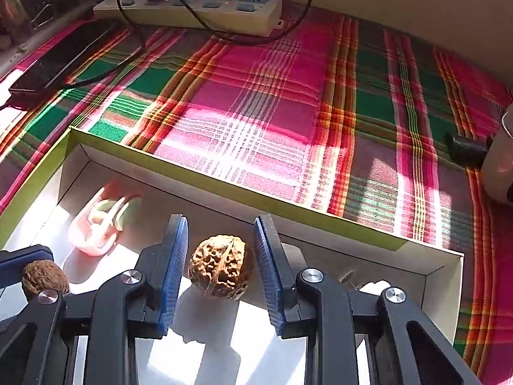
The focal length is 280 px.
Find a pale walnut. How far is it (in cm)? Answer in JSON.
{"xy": [220, 266], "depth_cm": 11.1}
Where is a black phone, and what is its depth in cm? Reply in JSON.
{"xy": [41, 79], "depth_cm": 25.0}
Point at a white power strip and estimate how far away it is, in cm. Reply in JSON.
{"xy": [253, 14], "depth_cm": 27.0}
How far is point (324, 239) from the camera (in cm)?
13.3
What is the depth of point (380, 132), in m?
0.192
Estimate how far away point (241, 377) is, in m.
0.103
